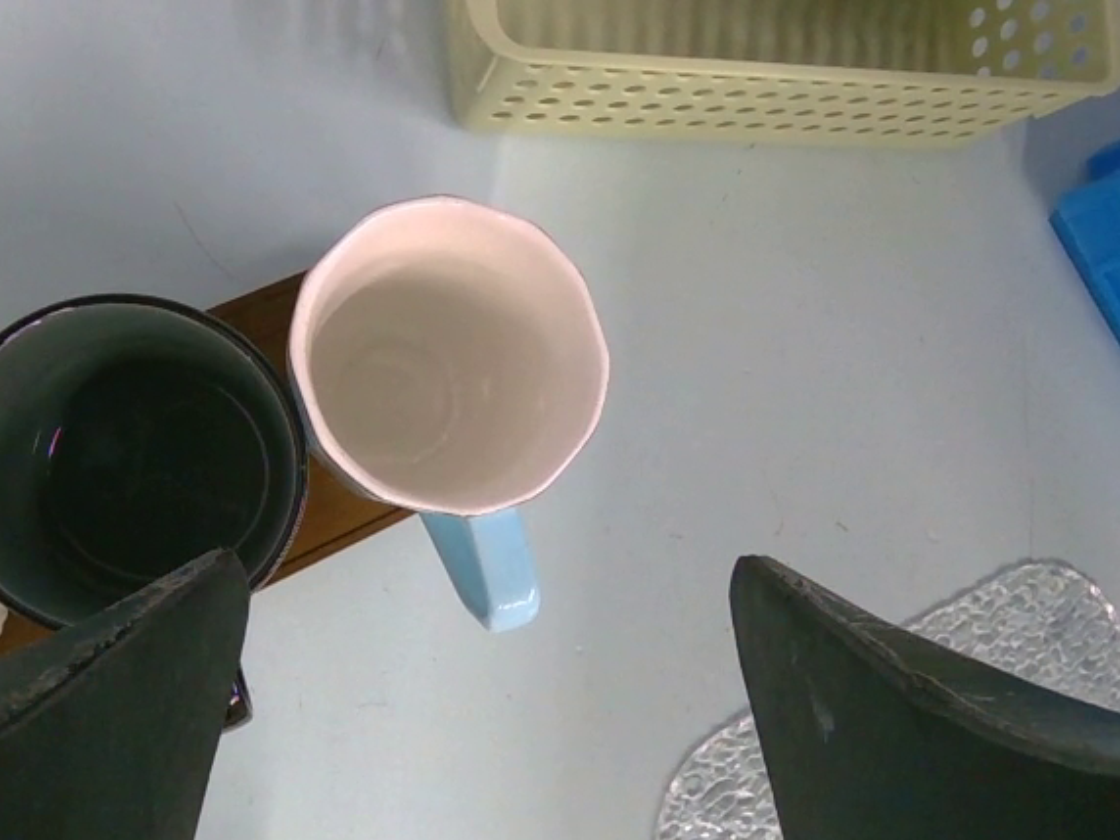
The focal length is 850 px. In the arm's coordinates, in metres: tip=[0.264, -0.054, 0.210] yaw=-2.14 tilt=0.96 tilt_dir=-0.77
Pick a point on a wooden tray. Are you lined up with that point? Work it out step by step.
Wooden tray: at (341, 517)
Spot straight below the gripper: (357, 547)
Gap right in the image ≈ -0.009 m
Gap up in the image ≈ 0.012 m
Image right, in the arm's axes = (cos(yaw), sin(yaw)) = (cos(-2.14), sin(-2.14)) = (-0.539, -0.842)
Image up, in the arm's axes = (-sin(yaw), cos(yaw)) = (0.842, -0.539)
Move = gap right × image right + gap up × image up = -0.009 × (-0.539, -0.842) + 0.012 × (0.842, -0.539) = (0.015, 0.001) m
New position = tip + move = (0.264, -0.054) + (0.015, 0.001) = (0.279, -0.053) m
Length of the move = √(0.015² + 0.001²) = 0.015 m
Lined up (within 0.02 m)? 0.015 < 0.02, so yes
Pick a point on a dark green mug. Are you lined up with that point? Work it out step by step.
Dark green mug: at (124, 429)
Spot straight below the gripper: (357, 547)
Gap right in the image ≈ -0.084 m
Gap up in the image ≈ 0.042 m
Image right, in the arm's axes = (cos(yaw), sin(yaw)) = (cos(-2.14), sin(-2.14)) = (-0.539, -0.842)
Image up, in the arm's axes = (-sin(yaw), cos(yaw)) = (0.842, -0.539)
Move = gap right × image right + gap up × image up = -0.084 × (-0.539, -0.842) + 0.042 × (0.842, -0.539) = (0.081, 0.048) m
New position = tip + move = (0.264, -0.054) + (0.081, 0.048) = (0.345, -0.006) m
Length of the move = √(0.081² + 0.048²) = 0.094 m
Lined up (within 0.02 m)? 0.094 ≥ 0.02, so no
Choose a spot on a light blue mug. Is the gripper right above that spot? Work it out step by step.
Light blue mug: at (445, 341)
Spot straight below the gripper: (357, 547)
Gap right in the image ≈ 0.025 m
Gap up in the image ≈ 0.076 m
Image right, in the arm's axes = (cos(yaw), sin(yaw)) = (cos(-2.14), sin(-2.14)) = (-0.539, -0.842)
Image up, in the arm's axes = (-sin(yaw), cos(yaw)) = (0.842, -0.539)
Move = gap right × image right + gap up × image up = 0.025 × (-0.539, -0.842) + 0.076 × (0.842, -0.539) = (0.051, -0.062) m
New position = tip + move = (0.264, -0.054) + (0.051, -0.062) = (0.315, -0.116) m
Length of the move = √(0.051² + (-0.062)²) = 0.080 m
Lined up (within 0.02 m)? 0.080 ≥ 0.02, so no
